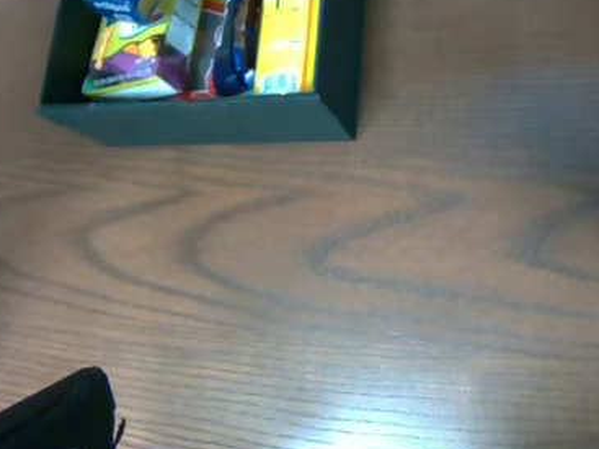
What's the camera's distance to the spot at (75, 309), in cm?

42.4 cm

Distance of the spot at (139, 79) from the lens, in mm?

364 mm

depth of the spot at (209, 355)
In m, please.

0.378 m

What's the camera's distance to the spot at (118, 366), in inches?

15.8 in

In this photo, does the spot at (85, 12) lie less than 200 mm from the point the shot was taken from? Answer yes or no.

No

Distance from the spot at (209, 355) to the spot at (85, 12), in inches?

10.4 in

